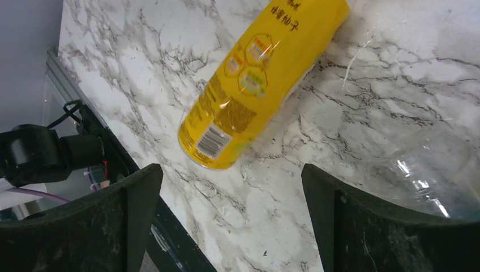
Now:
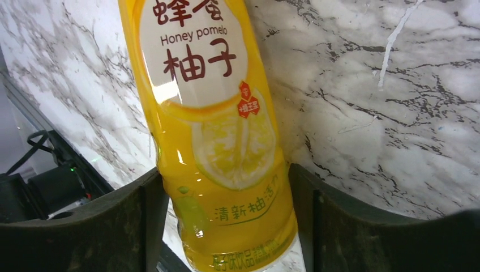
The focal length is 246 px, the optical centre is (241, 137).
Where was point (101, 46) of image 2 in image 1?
[163, 43]
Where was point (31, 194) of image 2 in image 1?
[62, 149]
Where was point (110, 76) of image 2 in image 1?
[163, 65]
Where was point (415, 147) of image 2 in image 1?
[357, 122]
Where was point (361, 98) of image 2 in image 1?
[332, 93]
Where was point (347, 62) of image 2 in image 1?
[328, 72]
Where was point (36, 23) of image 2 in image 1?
[108, 18]
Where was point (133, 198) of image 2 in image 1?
on the gripper
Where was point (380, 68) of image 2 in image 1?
[344, 77]
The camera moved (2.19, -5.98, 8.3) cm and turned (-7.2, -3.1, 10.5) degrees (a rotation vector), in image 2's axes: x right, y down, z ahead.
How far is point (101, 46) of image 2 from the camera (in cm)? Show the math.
In image 1: (163, 43)
Lens distortion: small
Without the rotation = (163, 43) rotated by (7.2, 3.1, -10.5) degrees = (154, 23)
Shift in x = 154 − 101 = 53 px
Pixels from centre = 154 − 241 = -87 px
Depth = (focal length × move right − pixels from centre × move ahead) ÷ shift = (246 × 2.19 − (-87) × 8.3) ÷ 53 = (538.74 − (-722.1)) ÷ 53 = 1260.84 ÷ 53 = 23.8 cm
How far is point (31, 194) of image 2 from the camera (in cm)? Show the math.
In image 1: (62, 149)
Lens distortion: small
Without the rotation = (62, 149) rotated by (7.2, 3.1, -10.5) degrees = (85, 148)
Shift in x = 85 − 31 = 54 px
Pixels from centre = 85 − 241 = -156 px
Depth = (focal length × move right − pixels from centre × move ahead) ÷ shift = (246 × 2.19 − (-156) × 8.3) ÷ 54 = (538.74 − (-1294.8)) ÷ 54 = 1833.54 ÷ 54 = 34.0 cm
